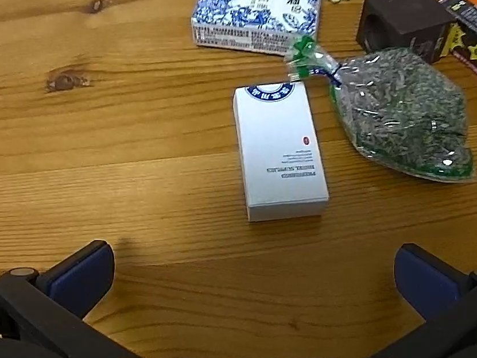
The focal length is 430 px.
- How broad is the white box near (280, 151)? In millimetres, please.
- Roughly 33 millimetres.
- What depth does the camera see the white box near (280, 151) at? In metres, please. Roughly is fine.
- Close to 0.18 metres.
